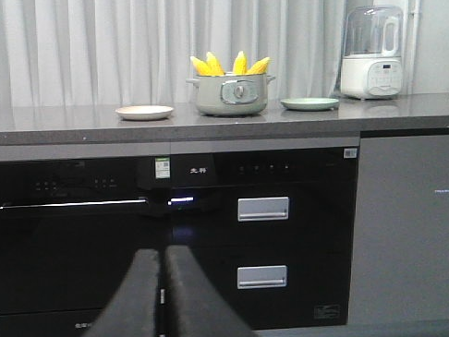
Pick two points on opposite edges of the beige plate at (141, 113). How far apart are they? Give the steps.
Actual size ~ 18.2 cm
Endpoints: (116, 113), (172, 113)
Apparent size = 172 - 116 = 56 px
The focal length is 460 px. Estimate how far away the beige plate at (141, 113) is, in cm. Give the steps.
Depth = focal length * actual size / apparent size = 460 * 18.2 / 56 = 149.5 cm
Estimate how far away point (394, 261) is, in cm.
153.6
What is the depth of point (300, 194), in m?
1.461
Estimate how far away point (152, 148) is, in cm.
138.9
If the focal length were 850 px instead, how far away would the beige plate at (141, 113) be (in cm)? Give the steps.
Depth = focal length * actual size / apparent size = 850 * 18.2 / 56 = 276.2 cm
